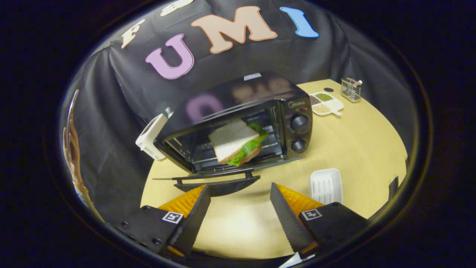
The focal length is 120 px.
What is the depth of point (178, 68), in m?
0.51
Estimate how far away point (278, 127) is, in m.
0.22
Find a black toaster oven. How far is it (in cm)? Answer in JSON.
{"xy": [258, 98], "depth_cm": 19.5}
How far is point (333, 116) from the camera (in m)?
0.35
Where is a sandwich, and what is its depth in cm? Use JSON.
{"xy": [237, 139], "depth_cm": 26.0}
